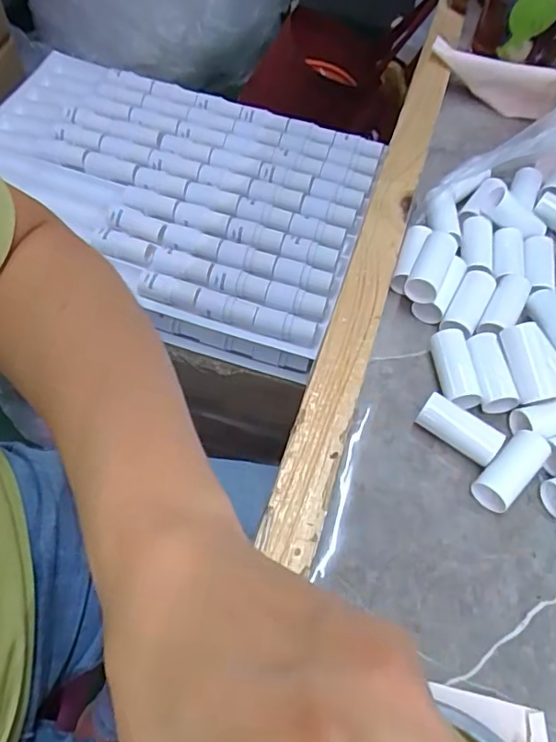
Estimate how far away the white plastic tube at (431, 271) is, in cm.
34.2
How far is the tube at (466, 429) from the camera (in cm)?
30.4
